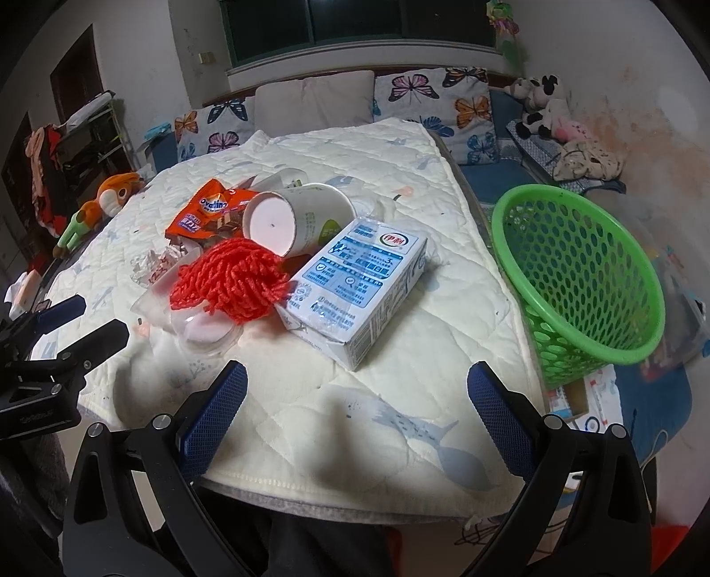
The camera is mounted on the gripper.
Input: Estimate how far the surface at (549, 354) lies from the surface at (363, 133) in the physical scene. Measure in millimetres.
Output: 541
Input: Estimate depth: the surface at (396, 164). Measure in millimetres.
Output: 399
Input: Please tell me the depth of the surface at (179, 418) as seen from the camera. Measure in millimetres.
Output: 67
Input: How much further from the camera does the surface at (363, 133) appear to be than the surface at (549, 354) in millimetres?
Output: 308
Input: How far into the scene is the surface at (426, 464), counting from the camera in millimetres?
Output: 133
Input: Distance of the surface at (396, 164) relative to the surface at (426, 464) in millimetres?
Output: 400
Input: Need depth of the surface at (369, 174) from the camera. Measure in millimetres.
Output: 374
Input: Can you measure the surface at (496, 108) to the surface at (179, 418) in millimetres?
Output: 1493
